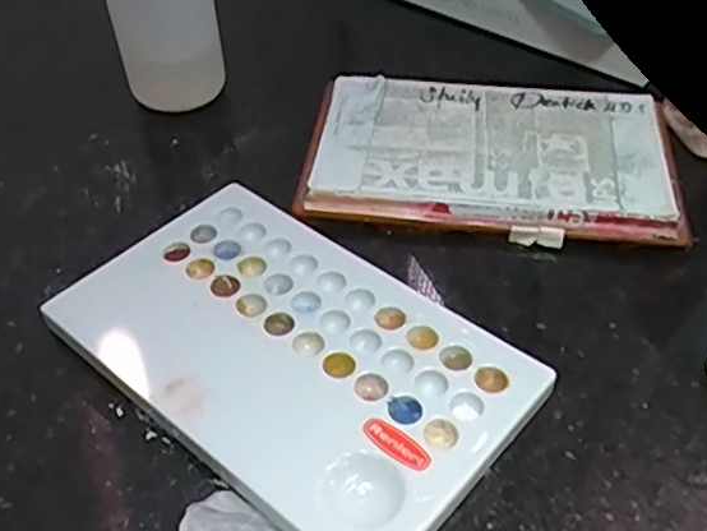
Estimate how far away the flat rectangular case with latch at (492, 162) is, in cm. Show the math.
Edge pixels: (305, 154), (679, 181)
Physical size ≈ 15.8 cm
Size in the image = √((679 − 305)² + (181 − 154)²) = 375 px
Focal length ≈ 720 px
Depth = focal length × physical size / size in the image = 720 × 15.8 / 375 = 30.3 cm
